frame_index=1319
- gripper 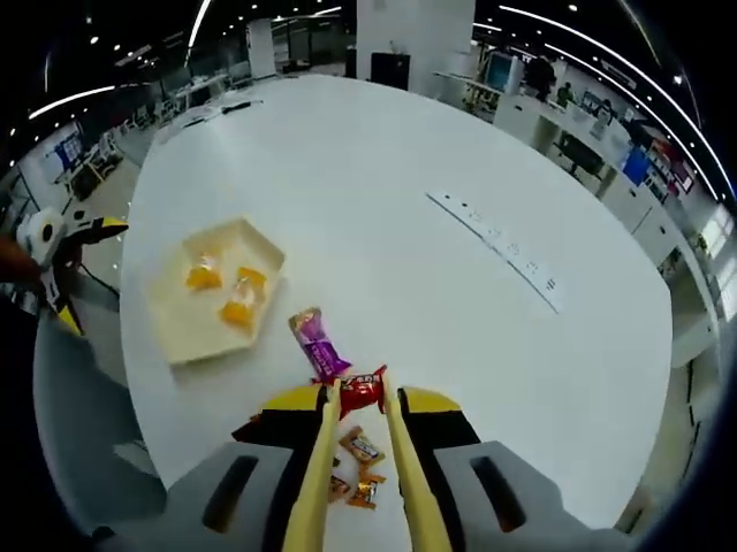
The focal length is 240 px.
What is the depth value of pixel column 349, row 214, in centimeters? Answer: About 36.6 cm.
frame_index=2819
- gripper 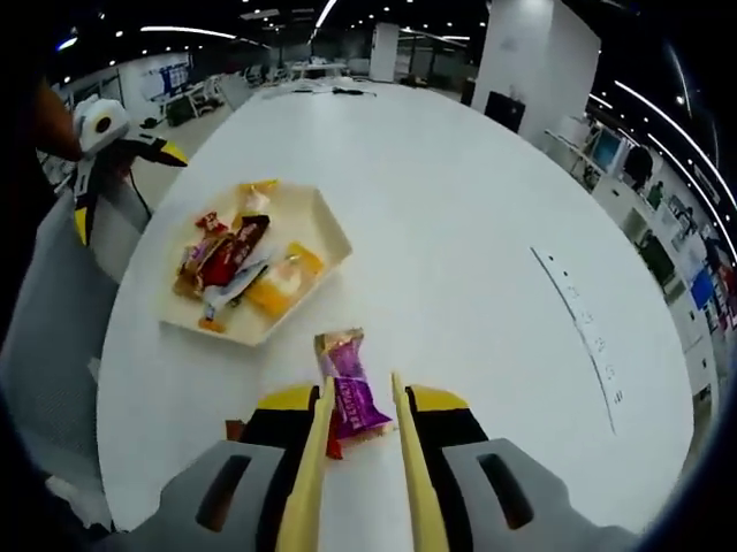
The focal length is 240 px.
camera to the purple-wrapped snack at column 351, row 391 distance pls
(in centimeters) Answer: About 15.4 cm.
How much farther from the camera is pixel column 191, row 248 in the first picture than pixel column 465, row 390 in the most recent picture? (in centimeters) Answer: 13.1 cm.
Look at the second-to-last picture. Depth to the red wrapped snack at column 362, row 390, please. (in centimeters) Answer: About 12.9 cm.
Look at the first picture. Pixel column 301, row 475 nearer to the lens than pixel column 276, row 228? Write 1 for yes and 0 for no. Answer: 1
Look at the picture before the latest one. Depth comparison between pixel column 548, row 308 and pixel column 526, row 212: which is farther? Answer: Pixel column 526, row 212.
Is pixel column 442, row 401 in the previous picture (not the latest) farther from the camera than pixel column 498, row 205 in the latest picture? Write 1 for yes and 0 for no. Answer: 0
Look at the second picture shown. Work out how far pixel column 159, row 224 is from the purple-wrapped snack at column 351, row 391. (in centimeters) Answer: About 36.8 cm.
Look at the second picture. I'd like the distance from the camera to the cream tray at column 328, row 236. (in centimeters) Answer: About 24.2 cm.
